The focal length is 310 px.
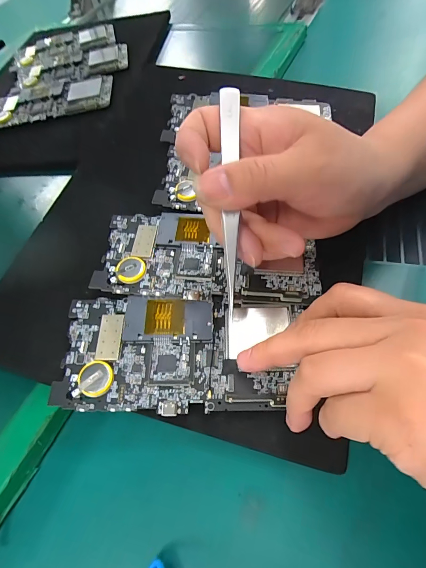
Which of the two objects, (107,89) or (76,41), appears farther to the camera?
(76,41)

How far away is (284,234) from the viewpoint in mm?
168

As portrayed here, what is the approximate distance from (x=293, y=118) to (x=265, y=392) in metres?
0.150

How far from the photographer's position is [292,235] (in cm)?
16.7

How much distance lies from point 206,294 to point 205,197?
2.94 inches

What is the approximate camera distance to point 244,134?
0.537ft

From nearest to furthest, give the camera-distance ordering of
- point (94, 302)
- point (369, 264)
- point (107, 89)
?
point (94, 302) < point (369, 264) < point (107, 89)

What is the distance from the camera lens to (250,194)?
0.491 ft

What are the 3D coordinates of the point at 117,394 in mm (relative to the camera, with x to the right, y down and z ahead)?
(-56, 65, 181)

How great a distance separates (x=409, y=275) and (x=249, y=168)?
0.156m

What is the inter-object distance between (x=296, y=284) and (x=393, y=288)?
3.00 inches

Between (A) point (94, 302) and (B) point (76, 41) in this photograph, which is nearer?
(A) point (94, 302)

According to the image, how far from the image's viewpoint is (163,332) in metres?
0.197

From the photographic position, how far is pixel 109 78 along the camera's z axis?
37.2 cm

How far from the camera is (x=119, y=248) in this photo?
228mm

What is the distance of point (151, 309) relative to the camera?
0.204 meters

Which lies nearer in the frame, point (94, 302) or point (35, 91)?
point (94, 302)

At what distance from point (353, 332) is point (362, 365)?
1.7 centimetres

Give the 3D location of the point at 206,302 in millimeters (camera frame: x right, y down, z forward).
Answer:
(-4, 12, 206)

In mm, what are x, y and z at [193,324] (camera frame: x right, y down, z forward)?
(-13, 26, 199)

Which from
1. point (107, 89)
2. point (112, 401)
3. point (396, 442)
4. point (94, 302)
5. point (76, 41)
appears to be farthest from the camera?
point (76, 41)

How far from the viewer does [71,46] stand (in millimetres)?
426

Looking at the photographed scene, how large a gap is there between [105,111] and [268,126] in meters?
0.261
